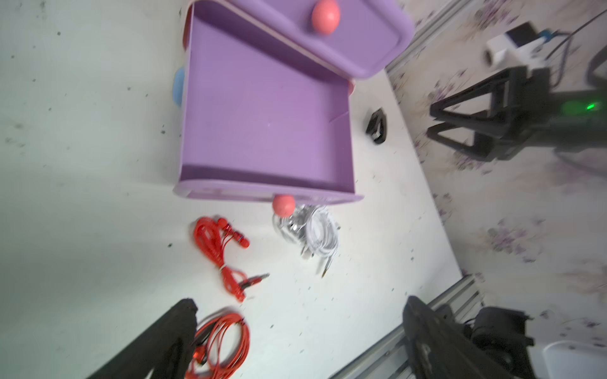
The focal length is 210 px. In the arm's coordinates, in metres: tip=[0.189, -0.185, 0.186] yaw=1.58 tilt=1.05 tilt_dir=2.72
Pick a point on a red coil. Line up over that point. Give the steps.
Red coil: at (223, 344)
Spot straight below the gripper: (201, 300)
Gap right in the image ~ 0.029 m
Gap up in the image ~ -0.040 m
Image right, in the arm's axes = (cos(yaw), sin(yaw)) = (cos(1.58), sin(1.58)) = (-0.009, 1.000)
Image up, in the arm's axes = (-sin(yaw), cos(yaw)) = (-1.000, -0.009)
Move = gap right * image right + gap up * image up = 0.029 * (-0.009, 1.000) + (-0.040) * (-1.000, -0.009) = (0.040, 0.029) m
New position = tip + move = (0.189, -0.185) + (0.040, 0.029) = (0.229, -0.156) m
Distance to move = sqrt(0.040**2 + 0.029**2) = 0.049 m
Lined up before the move (within 0.02 m)? 0.049 >= 0.02, so no
